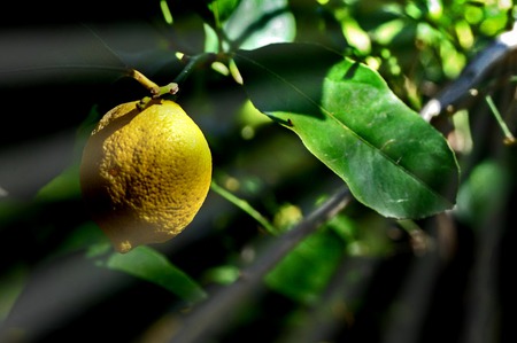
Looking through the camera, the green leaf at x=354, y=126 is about 53.2 cm away.
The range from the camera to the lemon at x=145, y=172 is 48.7 cm.
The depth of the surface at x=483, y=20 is 71.4 cm.
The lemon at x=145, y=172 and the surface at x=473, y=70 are 24.5 cm apart.
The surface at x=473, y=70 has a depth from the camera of 63.4 cm.
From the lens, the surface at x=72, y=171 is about 61.9 cm away.
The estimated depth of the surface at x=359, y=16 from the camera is 69.2 cm.
